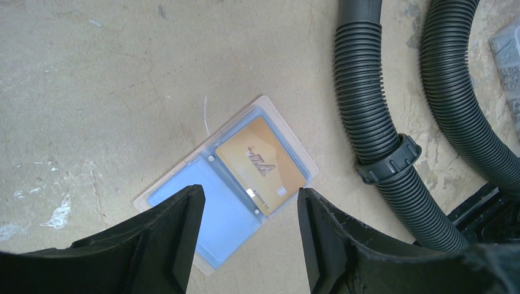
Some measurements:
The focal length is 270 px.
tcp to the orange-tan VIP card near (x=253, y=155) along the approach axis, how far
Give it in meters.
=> 0.085
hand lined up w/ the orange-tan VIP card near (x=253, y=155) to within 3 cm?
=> no
